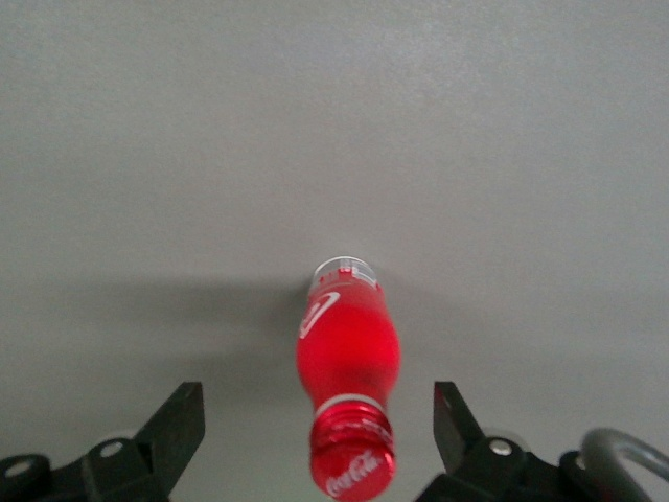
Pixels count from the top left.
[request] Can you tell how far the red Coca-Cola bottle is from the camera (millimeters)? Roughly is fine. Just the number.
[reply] 144
